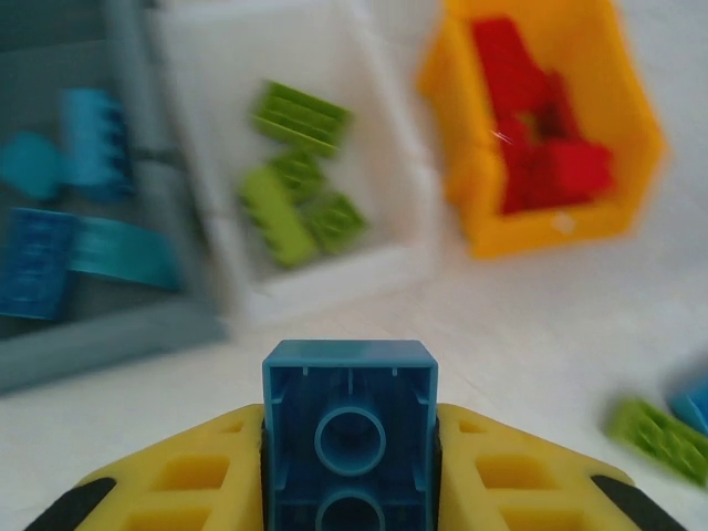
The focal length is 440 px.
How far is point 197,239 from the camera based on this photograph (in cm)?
20.9

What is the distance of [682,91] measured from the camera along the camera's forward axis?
1.220ft

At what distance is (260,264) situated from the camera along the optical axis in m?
0.285

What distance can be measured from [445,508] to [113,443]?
25.7cm

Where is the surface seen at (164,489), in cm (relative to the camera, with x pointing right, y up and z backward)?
(-2.8, -3.4, -6.5)

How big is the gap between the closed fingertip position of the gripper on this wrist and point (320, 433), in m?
0.018

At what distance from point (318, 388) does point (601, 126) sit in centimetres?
30.4

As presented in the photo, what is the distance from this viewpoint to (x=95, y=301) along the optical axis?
271 millimetres

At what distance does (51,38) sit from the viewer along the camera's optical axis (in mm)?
297

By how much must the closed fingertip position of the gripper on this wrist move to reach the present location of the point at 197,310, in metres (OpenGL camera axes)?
(-0.076, 0.013, -0.125)

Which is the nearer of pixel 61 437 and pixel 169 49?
pixel 169 49

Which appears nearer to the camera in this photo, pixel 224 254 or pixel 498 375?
pixel 224 254

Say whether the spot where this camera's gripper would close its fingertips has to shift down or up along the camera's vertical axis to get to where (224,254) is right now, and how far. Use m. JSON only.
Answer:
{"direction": "up", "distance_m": 0.041}

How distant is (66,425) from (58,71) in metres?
0.239

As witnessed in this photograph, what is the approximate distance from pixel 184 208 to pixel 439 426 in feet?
0.509

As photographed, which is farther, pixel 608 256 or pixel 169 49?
pixel 608 256

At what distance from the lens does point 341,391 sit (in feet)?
0.265

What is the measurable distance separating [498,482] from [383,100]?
223 mm

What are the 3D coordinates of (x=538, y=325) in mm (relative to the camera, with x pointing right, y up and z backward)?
(136, -42, -308)

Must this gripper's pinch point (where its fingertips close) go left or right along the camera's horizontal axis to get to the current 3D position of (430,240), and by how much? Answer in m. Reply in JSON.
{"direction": "right", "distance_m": 0.049}

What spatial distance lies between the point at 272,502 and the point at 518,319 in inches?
10.59

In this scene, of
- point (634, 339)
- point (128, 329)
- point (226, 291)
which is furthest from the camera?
point (634, 339)

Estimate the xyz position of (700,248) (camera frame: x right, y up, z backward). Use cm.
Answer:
(27.9, 1.5, -34.0)

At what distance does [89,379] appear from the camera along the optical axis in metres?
0.264

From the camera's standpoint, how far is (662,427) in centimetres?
28.4

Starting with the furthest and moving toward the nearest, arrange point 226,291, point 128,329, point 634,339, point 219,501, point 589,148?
point 634,339
point 589,148
point 226,291
point 128,329
point 219,501

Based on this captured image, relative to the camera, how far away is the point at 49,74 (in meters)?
0.300
